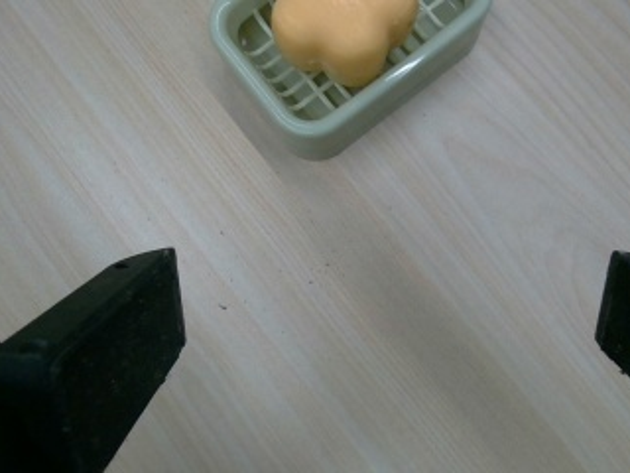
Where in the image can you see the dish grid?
(282, 66)

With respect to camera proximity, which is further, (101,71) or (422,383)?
(101,71)

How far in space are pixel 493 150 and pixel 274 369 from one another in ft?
0.514

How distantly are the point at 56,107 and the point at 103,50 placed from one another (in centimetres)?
3.9

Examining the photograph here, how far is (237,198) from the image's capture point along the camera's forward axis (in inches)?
8.82

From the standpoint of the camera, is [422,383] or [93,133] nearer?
[422,383]

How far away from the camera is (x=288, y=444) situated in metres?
0.209

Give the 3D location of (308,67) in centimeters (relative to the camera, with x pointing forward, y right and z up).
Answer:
(19.1, -0.3, 7.5)

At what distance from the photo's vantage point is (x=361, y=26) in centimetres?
17.0

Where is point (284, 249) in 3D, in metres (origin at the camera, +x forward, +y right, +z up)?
(0.219, -0.015, -0.006)

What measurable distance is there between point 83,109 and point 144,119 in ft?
0.110

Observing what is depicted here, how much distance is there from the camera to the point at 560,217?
20.8cm

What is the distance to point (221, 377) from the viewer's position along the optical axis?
0.215 m

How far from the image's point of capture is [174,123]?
9.11 inches

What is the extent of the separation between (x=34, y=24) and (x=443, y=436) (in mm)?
304

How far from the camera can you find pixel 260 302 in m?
0.217

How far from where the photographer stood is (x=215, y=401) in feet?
0.703
